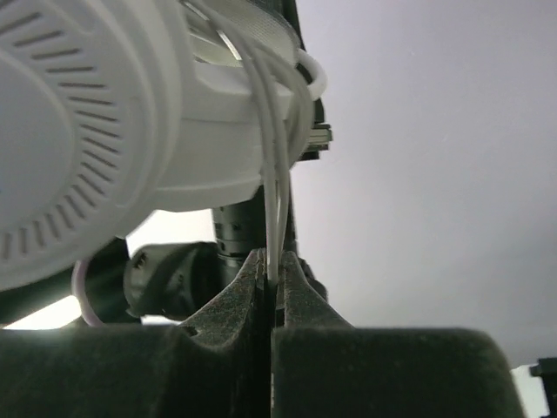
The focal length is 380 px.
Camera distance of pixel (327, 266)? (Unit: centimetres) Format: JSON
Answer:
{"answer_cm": 71.1}
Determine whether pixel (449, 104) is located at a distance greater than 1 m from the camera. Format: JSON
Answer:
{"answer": false}
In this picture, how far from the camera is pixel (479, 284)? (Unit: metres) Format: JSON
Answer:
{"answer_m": 0.622}
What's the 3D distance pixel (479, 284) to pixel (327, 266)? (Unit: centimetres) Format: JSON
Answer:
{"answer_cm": 26.2}
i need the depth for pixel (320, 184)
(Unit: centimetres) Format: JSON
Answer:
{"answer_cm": 67.8}
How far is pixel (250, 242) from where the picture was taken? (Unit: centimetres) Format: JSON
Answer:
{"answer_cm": 24.1}
